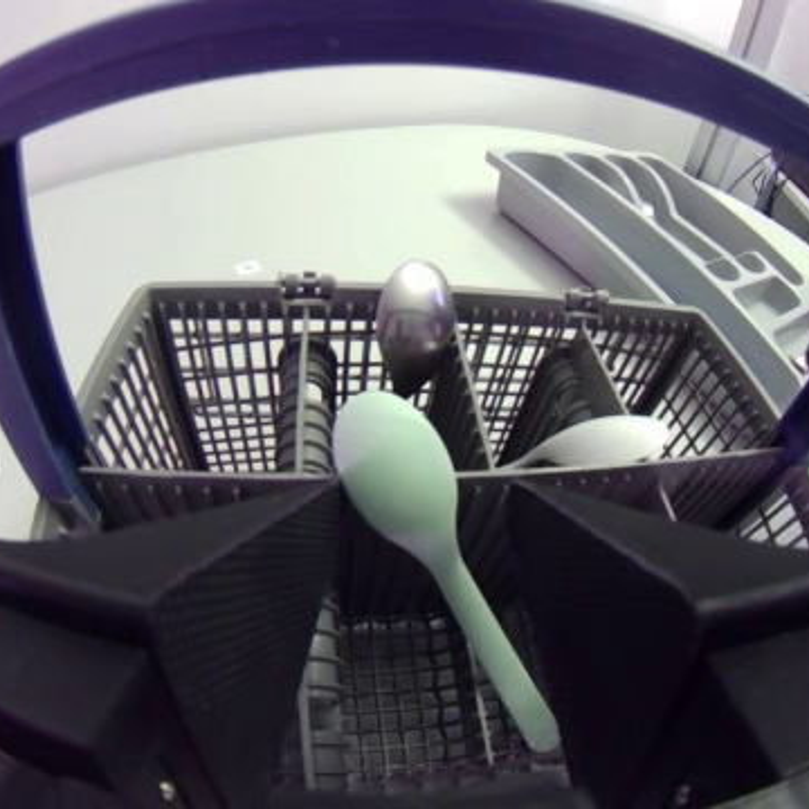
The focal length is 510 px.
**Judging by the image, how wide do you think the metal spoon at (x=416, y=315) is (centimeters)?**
2.6

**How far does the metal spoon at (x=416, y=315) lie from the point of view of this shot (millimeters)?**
164

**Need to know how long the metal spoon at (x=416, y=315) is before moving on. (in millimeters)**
45

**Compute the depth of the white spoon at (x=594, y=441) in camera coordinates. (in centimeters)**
15.0

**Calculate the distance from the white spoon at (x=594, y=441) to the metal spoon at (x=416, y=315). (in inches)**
2.7

